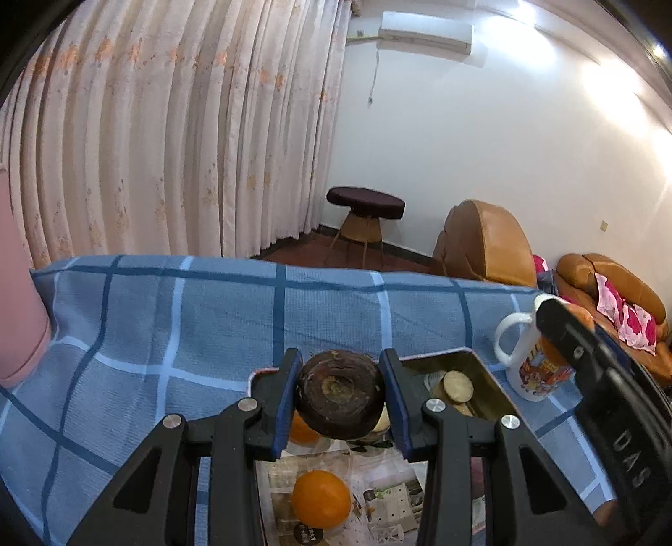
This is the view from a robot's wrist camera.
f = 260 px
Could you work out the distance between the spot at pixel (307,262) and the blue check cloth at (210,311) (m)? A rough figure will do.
1.81
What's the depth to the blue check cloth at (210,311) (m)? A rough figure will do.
0.23
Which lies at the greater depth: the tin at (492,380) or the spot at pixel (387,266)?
spot at pixel (387,266)
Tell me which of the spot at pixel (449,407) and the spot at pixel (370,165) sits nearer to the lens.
spot at pixel (449,407)
